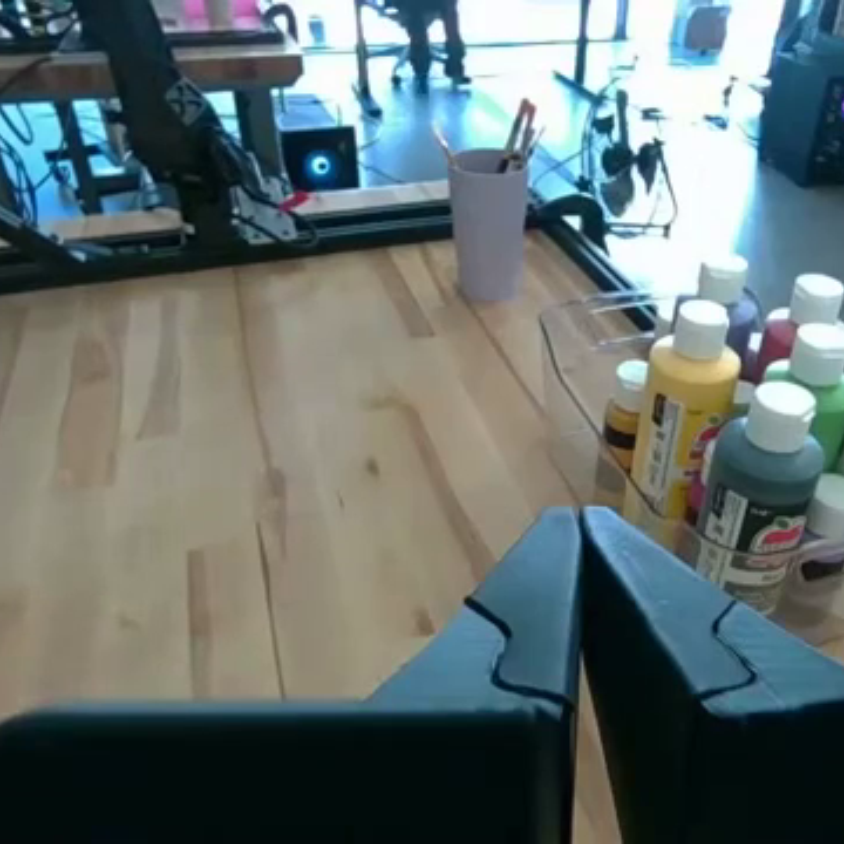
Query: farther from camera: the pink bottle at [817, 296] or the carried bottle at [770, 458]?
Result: pink bottle
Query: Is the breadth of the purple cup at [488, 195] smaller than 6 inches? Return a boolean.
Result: true
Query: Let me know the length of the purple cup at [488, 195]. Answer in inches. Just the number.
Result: 5.5
